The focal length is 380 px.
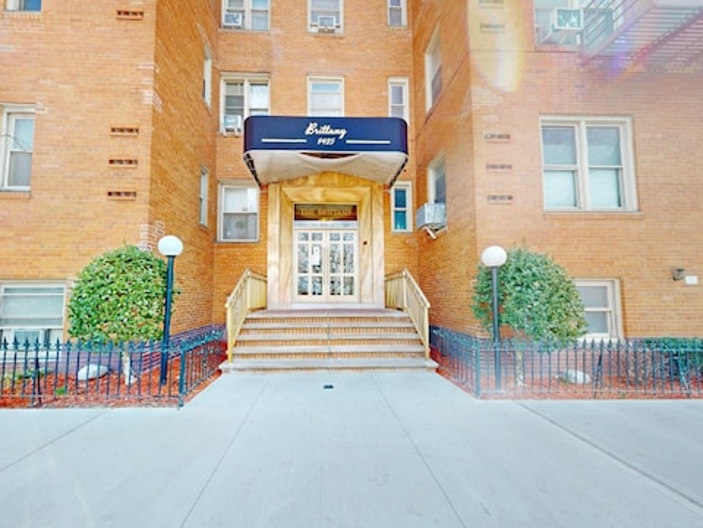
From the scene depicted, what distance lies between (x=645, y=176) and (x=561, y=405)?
17.5 ft

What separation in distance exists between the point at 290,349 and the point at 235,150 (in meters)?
6.89

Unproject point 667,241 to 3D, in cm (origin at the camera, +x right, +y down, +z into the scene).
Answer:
(626, -45, 769)

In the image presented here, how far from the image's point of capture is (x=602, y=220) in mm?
7677

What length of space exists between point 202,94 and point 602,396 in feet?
36.8

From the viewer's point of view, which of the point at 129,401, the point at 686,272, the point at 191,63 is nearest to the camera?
the point at 129,401

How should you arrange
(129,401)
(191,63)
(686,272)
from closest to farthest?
(129,401)
(686,272)
(191,63)

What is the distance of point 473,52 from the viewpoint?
766 centimetres

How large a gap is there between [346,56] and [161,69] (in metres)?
6.27

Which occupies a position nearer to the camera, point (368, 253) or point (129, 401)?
point (129, 401)

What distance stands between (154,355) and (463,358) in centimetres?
565

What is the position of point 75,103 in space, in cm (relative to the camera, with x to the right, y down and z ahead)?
(-542, -315, 720)

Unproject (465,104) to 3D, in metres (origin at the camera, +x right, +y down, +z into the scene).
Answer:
(2.37, -3.34, 7.98)

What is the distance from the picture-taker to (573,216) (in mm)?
7642

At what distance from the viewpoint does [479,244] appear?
745 centimetres

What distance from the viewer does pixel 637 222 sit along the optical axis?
7705 mm

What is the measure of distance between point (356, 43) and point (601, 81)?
731 cm

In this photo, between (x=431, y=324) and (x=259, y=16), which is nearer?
(x=431, y=324)

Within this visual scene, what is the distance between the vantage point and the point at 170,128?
8.11 metres

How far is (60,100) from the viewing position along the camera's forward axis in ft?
23.6

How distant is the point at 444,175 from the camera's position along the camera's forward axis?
978 centimetres

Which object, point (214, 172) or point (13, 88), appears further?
point (214, 172)

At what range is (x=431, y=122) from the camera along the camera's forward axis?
10.3m
